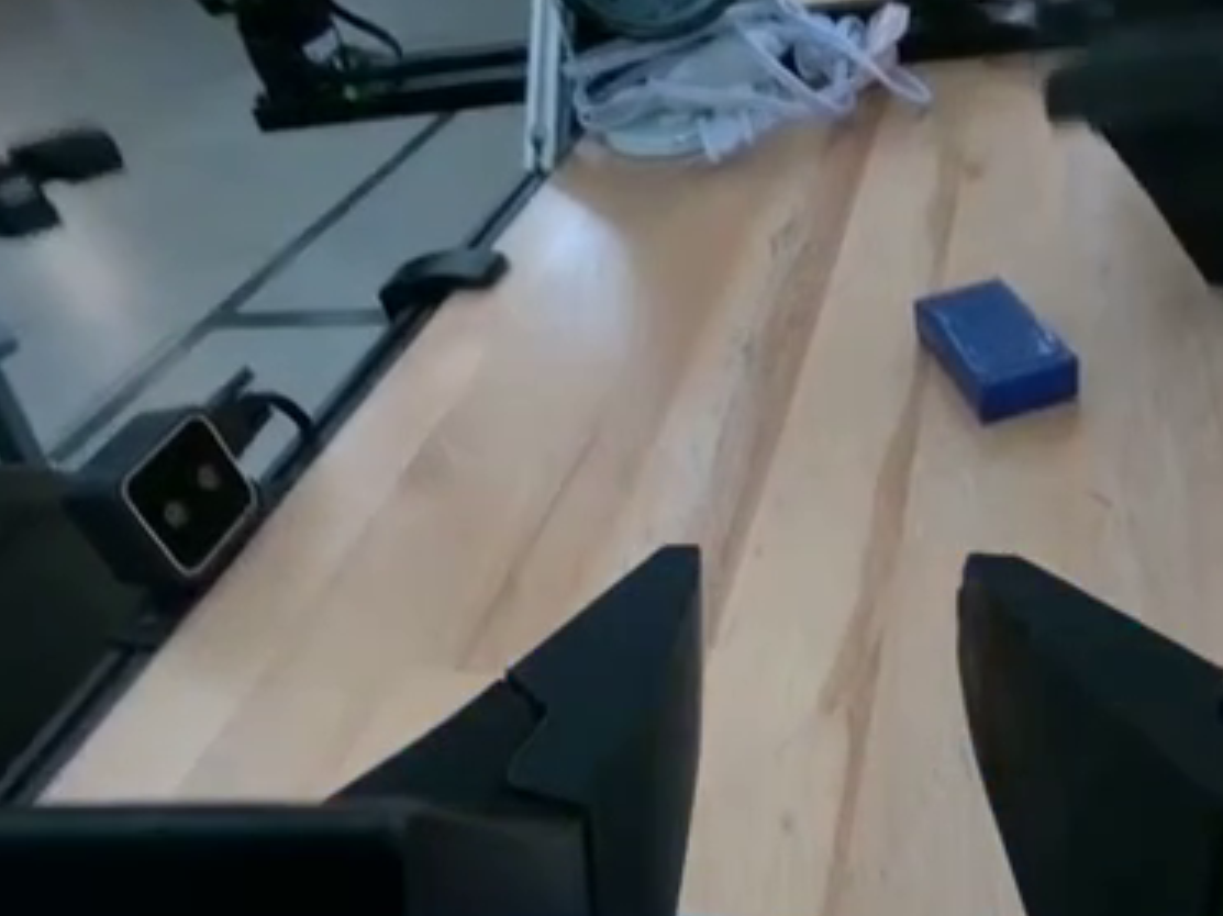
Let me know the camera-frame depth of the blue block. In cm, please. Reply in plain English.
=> The depth of the blue block is 35.7cm.
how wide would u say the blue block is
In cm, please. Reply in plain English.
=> The width of the blue block is 3.7cm.
